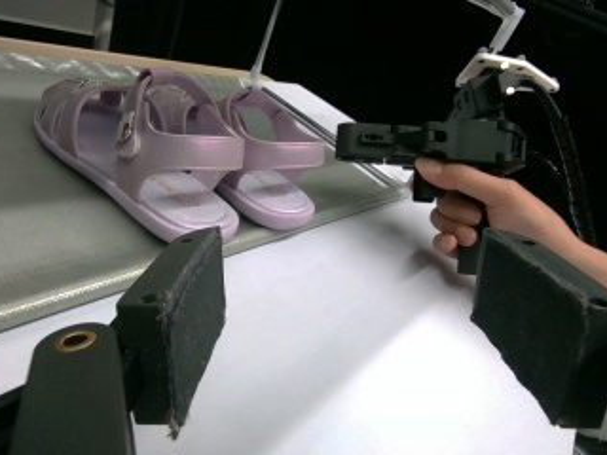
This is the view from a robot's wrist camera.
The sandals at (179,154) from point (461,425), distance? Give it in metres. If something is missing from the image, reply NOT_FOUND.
0.201
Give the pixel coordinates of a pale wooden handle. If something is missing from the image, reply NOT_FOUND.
NOT_FOUND
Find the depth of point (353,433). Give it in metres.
0.186
